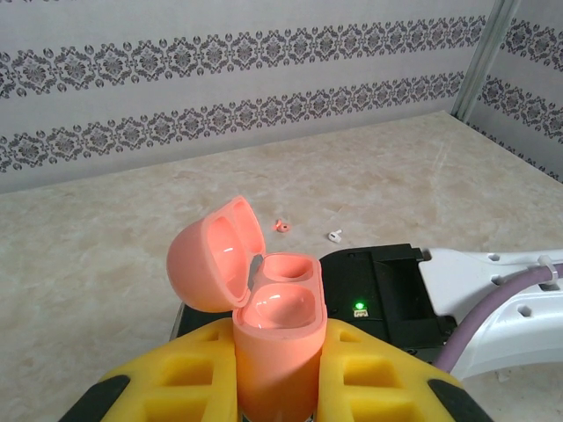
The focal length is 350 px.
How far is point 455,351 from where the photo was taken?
15.9cm

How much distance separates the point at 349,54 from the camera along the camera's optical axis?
75.6cm

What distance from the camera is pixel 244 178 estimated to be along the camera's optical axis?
2.298ft

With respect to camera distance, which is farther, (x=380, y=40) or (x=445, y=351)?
(x=380, y=40)

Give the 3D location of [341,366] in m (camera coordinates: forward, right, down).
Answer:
(0.068, 0.013, 0.030)

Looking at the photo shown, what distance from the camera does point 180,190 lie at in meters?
0.667

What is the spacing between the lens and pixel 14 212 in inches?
23.94

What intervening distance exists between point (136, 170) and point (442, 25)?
0.766 metres

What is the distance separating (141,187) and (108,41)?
10.11 inches

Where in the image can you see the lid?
(215, 255)

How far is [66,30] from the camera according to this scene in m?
0.538

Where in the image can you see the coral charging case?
(273, 325)

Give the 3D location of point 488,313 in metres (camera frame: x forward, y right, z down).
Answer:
(0.163, 0.101, 0.047)

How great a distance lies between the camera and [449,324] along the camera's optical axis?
6.77 inches

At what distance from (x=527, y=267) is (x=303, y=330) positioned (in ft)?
0.563

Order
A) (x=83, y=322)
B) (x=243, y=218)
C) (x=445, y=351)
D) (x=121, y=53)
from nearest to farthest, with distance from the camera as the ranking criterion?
(x=243, y=218) → (x=445, y=351) → (x=83, y=322) → (x=121, y=53)

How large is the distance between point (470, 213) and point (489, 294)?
1.792 ft

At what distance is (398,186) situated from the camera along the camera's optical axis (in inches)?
27.56

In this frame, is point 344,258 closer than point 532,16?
Yes
